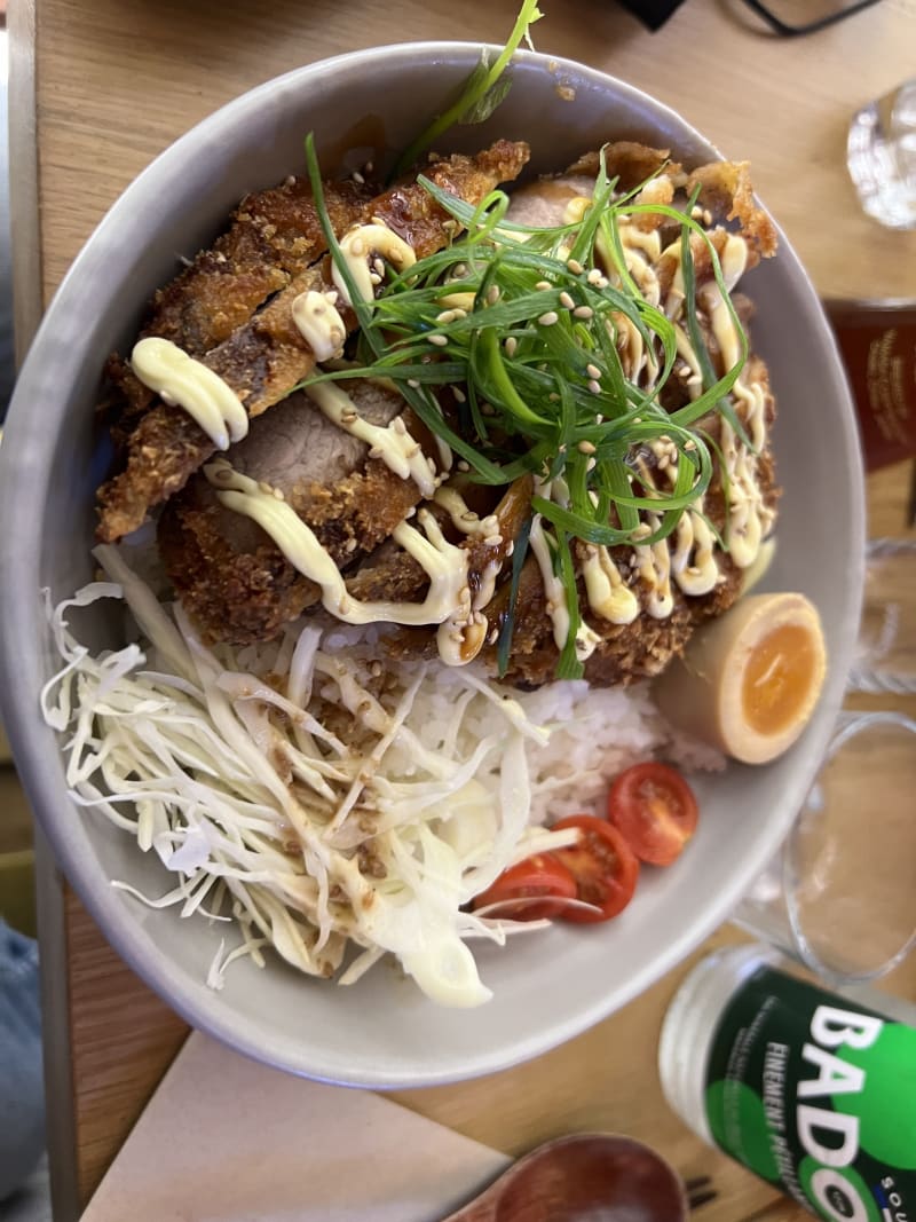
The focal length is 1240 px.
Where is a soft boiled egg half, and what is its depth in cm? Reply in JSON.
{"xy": [749, 677], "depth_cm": 31.6}
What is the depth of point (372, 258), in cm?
24.3
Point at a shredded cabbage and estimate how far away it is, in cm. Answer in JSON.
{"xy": [302, 785], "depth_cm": 28.1}
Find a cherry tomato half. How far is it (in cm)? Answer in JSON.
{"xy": [654, 812], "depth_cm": 33.0}
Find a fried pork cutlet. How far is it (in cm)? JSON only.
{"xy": [381, 499], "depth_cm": 24.5}
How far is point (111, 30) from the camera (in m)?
0.257
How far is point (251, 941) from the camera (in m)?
0.270
